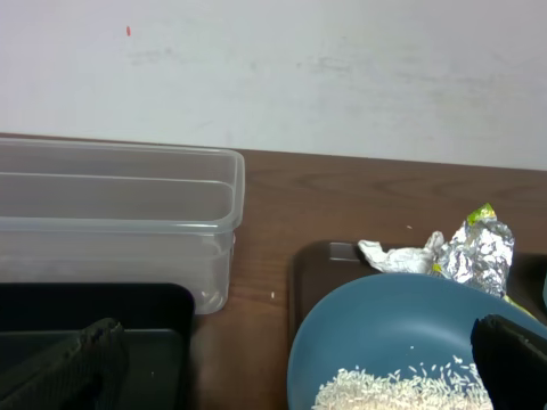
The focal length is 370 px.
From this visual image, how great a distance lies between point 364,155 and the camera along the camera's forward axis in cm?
62.8

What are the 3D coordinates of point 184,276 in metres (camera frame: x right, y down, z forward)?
(-0.071, 0.057, 0.300)

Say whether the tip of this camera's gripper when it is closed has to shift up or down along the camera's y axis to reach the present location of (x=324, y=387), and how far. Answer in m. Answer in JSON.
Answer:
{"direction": "down", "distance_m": 0.091}

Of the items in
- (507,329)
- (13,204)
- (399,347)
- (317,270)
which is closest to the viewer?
(507,329)

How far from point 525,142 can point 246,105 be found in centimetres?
48.2

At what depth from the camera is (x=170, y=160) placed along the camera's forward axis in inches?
15.49

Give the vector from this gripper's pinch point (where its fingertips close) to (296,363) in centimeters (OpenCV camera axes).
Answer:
(0.9, 6.3, 13.0)

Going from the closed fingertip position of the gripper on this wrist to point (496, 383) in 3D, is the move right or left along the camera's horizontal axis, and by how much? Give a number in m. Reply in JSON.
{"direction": "right", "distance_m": 0.044}

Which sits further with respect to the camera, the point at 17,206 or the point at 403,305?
the point at 17,206

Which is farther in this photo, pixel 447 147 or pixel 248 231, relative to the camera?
pixel 447 147

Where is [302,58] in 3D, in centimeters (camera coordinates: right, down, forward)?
(4.4, -22.0, 55.2)

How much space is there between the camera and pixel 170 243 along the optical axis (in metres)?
0.284

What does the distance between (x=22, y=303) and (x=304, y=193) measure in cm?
33.3

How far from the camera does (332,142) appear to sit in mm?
619

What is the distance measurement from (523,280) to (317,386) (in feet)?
0.877

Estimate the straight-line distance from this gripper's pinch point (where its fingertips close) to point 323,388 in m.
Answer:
0.180

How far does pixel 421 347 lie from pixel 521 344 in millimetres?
242

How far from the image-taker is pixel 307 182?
0.534m

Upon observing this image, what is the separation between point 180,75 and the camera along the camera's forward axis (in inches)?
22.41

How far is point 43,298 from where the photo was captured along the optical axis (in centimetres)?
27.9

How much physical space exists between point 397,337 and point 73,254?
26.2 centimetres

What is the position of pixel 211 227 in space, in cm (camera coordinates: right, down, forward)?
(-4.4, 1.6, 27.1)

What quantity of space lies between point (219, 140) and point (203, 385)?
1.417ft

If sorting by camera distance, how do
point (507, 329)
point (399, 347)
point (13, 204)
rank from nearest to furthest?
point (507, 329)
point (399, 347)
point (13, 204)

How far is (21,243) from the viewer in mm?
293

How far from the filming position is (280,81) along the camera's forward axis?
0.570 metres

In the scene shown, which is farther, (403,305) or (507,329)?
(403,305)
